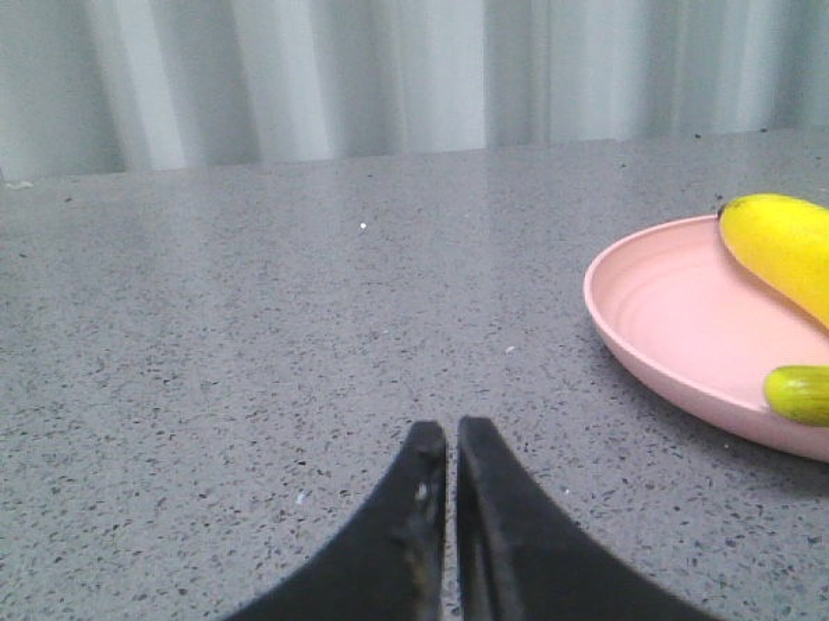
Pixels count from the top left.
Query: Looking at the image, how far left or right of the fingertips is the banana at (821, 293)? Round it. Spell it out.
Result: right: sixteen centimetres
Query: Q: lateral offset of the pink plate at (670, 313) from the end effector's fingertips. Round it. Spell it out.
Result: right: eleven centimetres
